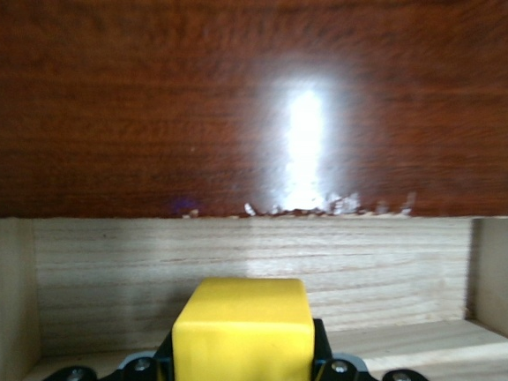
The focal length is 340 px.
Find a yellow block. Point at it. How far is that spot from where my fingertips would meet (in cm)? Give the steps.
Where the fingertips would meet: at (252, 337), depth ≈ 16.4 cm
Yellow block: at (243, 331), depth ≈ 12.4 cm
Forward = object depth − fingertip depth = 12.4 − 16.4 = -4.0 cm
Right of the fingertips ≈ 0.0 cm
Down from the fingertips ≈ -1.7 cm
Straight-line distance = √(forward² + right² + down²) = √((-4.0)² + 0.0² + (-1.7)²) = 4.3 cm
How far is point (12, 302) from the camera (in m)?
0.175
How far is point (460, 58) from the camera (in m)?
0.148
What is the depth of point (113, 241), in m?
0.206
